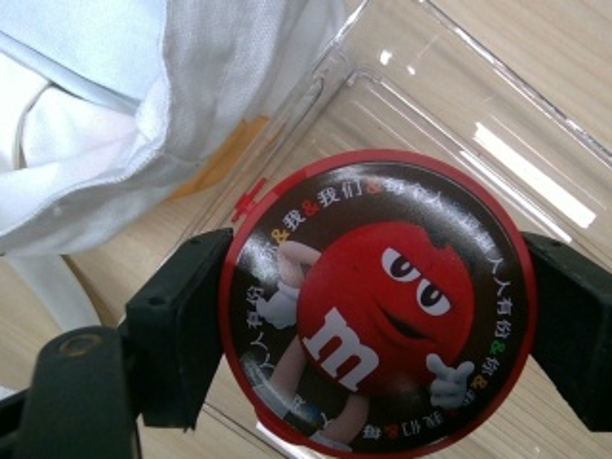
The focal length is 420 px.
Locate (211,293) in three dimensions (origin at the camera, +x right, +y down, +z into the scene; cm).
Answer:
(-1.7, 1.1, 7.5)

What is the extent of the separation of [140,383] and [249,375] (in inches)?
0.68

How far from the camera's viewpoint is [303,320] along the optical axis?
6.9cm

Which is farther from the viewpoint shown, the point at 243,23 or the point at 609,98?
the point at 609,98

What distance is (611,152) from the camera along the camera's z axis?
0.699 ft

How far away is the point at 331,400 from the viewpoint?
0.070 meters

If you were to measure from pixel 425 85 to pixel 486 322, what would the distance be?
17.5 cm

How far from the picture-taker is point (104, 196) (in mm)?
118

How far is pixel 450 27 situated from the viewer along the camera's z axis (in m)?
0.211

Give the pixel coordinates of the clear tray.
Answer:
(540, 144)

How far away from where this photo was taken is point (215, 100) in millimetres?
123

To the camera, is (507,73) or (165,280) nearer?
(165,280)

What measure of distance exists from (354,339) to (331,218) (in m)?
0.020

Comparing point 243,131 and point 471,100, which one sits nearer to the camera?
point 243,131

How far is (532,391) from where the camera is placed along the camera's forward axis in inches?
8.70

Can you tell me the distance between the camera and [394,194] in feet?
0.223

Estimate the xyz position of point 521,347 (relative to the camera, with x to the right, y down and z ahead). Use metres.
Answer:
(0.037, 0.020, 0.068)

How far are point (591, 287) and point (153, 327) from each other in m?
0.068
